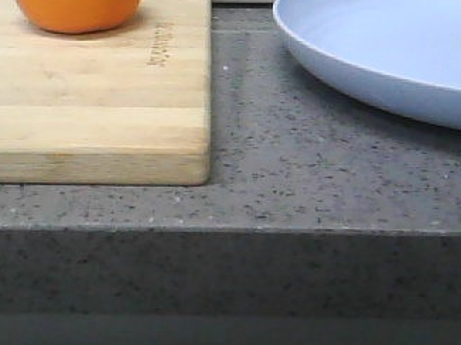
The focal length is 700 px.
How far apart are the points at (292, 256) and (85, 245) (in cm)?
7.4
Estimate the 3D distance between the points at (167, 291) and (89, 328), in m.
0.051
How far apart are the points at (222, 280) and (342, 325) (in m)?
0.065
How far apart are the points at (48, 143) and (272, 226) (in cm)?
8.9
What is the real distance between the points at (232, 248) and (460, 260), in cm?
8.1
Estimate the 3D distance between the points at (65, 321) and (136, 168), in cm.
7.4
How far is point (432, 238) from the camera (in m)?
0.245
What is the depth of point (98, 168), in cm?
26.4
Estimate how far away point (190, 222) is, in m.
0.245
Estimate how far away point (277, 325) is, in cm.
28.5
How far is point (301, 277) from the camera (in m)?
0.251
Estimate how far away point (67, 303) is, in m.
0.257
